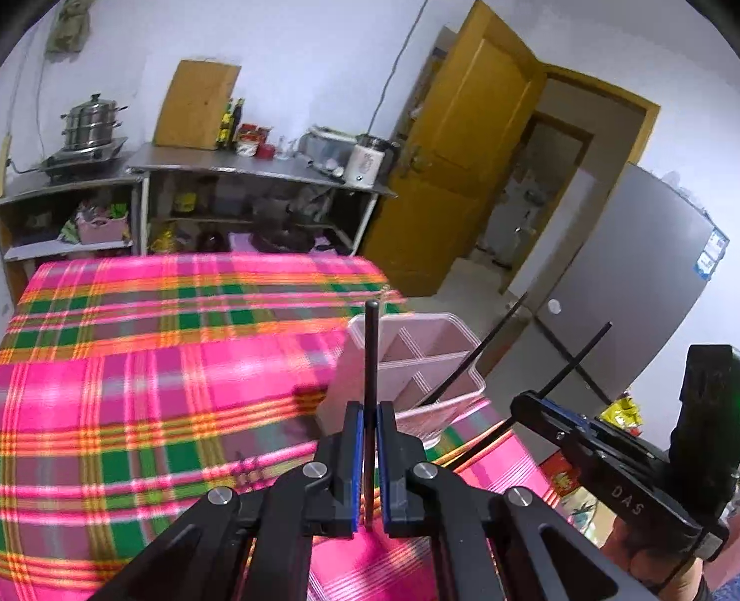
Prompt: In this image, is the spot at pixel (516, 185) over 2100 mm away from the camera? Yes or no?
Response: Yes.

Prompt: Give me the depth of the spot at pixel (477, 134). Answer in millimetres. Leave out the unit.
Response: 1519

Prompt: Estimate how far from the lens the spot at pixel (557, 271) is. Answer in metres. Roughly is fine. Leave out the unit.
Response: 2.58

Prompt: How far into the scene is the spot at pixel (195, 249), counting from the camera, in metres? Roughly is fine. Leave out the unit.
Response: 1.43

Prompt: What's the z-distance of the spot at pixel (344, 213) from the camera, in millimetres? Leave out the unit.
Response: 1696

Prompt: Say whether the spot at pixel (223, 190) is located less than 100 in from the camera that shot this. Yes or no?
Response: Yes.

